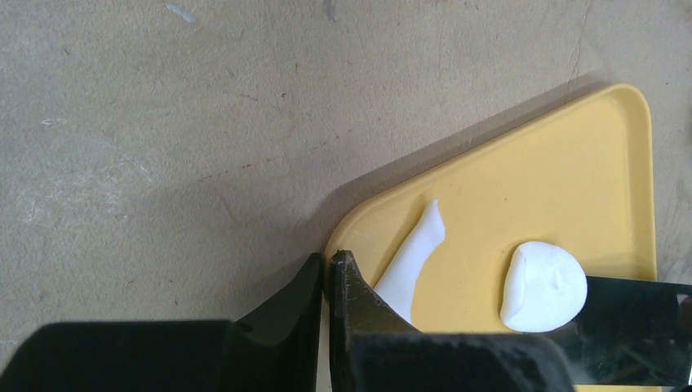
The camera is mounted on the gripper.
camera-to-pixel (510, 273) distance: 7.7 inches
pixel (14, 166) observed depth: 4.1 inches
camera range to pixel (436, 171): 6.4 inches
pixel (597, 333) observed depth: 8.5 inches
